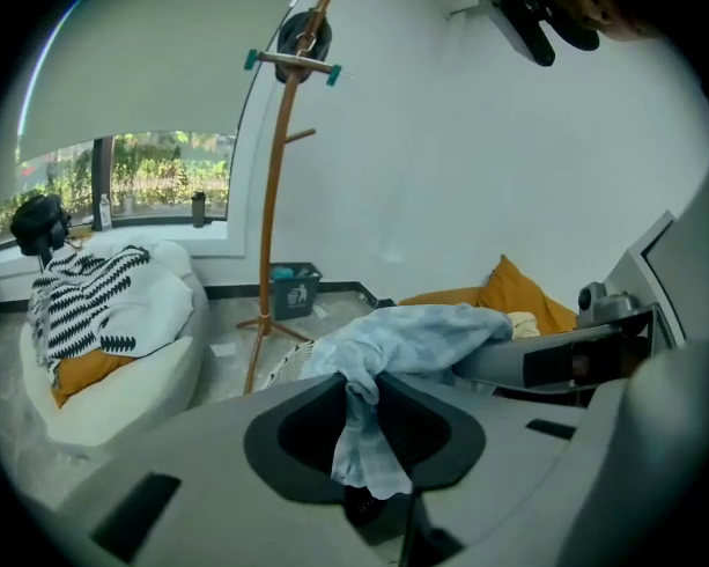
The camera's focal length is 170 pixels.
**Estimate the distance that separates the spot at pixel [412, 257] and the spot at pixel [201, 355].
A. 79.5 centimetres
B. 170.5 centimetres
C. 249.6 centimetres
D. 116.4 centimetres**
D

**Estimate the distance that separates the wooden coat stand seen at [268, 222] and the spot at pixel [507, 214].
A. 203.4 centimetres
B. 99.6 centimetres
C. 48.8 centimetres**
B

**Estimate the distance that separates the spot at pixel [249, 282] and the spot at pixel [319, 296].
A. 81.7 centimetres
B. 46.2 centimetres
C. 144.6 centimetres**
B

